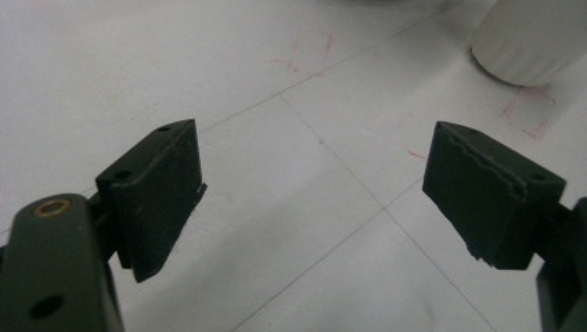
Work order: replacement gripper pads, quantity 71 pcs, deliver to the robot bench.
- Estimate depth: pixel x=515, y=300.
- 13.9 cm
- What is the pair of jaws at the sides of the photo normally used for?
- Gripping and holding objects
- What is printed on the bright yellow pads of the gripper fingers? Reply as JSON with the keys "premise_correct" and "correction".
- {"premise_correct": false, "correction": "The gripper finger pads are dark, nearly black, not bright yellow, and no print is visible on them."}
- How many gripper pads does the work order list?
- 71 pcs
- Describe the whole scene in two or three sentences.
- Two gripper fingers reach in from the left and right over a pale surface marked with thin straight lines and some faint red marks. A white, ribbed, cup-like object is partly in view at the upper right. Part of another, darker object just shows at the top edge.
